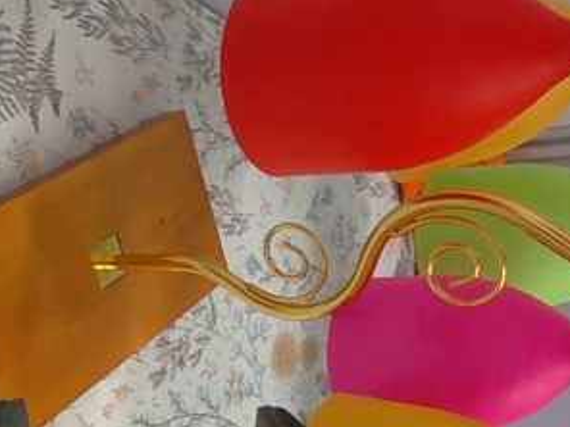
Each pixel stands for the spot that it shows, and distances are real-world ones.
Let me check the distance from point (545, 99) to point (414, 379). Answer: approximately 14.8 cm
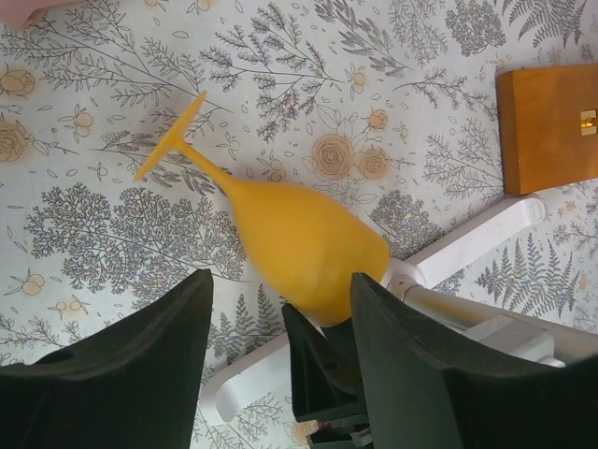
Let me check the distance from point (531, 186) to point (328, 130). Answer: approximately 22.2 cm
